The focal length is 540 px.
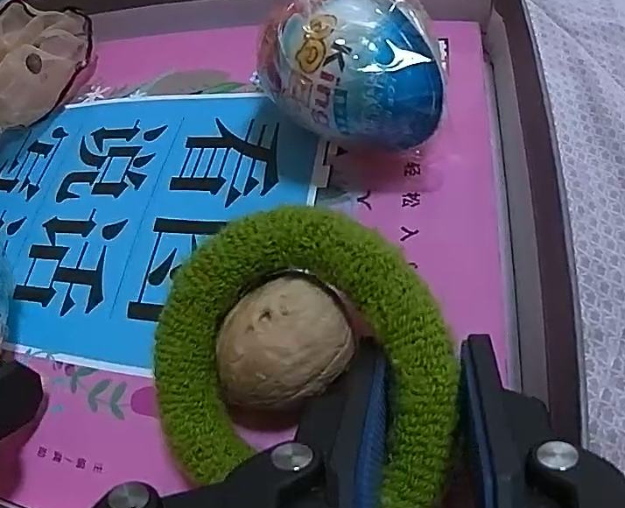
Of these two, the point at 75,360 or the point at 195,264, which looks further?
the point at 75,360

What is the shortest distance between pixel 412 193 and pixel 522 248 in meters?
0.040

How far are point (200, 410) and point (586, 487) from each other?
86mm

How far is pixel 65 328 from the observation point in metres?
0.160

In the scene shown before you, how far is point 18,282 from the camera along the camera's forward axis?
17.3cm

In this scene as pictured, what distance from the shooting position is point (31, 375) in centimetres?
13.8

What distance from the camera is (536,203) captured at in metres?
0.140

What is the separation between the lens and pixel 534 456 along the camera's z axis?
0.074 meters

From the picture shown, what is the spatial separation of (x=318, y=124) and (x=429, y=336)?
7.9 cm

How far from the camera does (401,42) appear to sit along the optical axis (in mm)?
142

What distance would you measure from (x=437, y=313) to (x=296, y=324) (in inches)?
1.21

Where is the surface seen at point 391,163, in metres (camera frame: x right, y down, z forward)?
(0.026, -0.030, 0.174)

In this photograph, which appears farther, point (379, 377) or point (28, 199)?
point (28, 199)

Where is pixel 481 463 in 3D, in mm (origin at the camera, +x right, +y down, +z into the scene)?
(25, 34, 79)

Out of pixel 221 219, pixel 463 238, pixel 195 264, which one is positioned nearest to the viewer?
pixel 195 264

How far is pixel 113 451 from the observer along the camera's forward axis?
13.5cm

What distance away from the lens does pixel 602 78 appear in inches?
7.31

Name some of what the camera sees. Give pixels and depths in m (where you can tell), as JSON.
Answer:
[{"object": "green fuzzy hair ring", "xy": [294, 250]}, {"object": "blue toy egg", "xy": [355, 67], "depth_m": 0.142}, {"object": "walnut", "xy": [284, 347], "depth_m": 0.117}]
